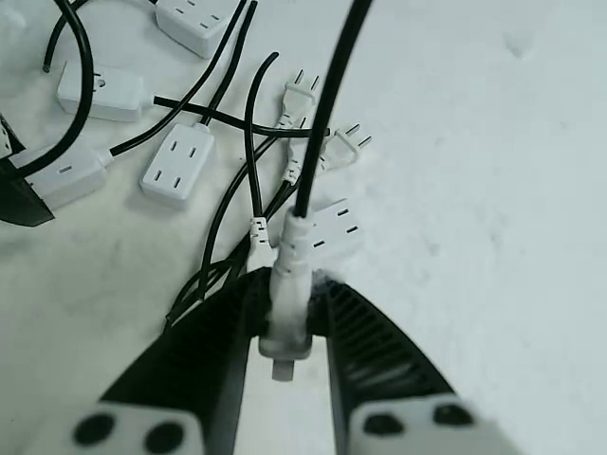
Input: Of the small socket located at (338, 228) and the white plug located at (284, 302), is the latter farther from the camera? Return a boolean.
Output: False
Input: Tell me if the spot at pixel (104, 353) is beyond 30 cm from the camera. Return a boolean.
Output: False
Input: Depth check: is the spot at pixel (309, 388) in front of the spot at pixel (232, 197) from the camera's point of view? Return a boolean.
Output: True
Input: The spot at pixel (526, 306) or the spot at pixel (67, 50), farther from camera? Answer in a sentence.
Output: As for the spot at pixel (526, 306) and the spot at pixel (67, 50), the farther away is the spot at pixel (67, 50).
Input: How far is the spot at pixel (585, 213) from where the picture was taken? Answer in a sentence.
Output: The spot at pixel (585, 213) appears at a camera distance of 29.5 cm.
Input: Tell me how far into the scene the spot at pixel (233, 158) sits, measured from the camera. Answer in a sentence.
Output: Along the camera's viewing axis, the spot at pixel (233, 158) is 28.2 cm out.
